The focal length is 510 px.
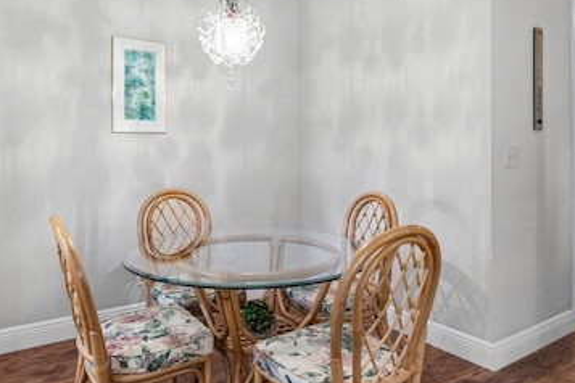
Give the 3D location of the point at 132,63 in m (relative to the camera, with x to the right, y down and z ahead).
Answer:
(-1.01, -0.83, 3.20)

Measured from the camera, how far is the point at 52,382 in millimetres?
2572

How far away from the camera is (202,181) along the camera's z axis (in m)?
3.60

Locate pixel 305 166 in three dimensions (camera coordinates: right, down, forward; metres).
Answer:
(0.13, -0.21, 4.11)

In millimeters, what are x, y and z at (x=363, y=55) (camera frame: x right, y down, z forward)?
(517, -946, 3506)

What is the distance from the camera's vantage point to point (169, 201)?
3.24 meters

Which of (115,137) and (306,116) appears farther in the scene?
(306,116)

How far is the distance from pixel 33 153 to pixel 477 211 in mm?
2536

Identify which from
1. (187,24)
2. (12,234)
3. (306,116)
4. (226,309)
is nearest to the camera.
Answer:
(226,309)

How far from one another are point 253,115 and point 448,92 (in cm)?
147

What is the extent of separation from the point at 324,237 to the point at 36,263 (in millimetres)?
1691

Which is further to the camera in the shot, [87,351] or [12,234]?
[12,234]

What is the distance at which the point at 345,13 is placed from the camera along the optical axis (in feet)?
11.9

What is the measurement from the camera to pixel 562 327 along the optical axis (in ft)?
11.0

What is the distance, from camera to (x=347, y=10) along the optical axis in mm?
3601

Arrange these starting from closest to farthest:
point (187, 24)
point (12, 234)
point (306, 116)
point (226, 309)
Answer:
1. point (226, 309)
2. point (12, 234)
3. point (187, 24)
4. point (306, 116)

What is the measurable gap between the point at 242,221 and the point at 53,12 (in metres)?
1.92

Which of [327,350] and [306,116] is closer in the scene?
[327,350]

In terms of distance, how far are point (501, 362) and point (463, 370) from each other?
224mm

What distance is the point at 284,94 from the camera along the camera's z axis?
13.2ft

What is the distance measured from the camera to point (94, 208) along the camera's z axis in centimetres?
312

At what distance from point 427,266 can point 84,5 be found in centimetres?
256

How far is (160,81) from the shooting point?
3320mm
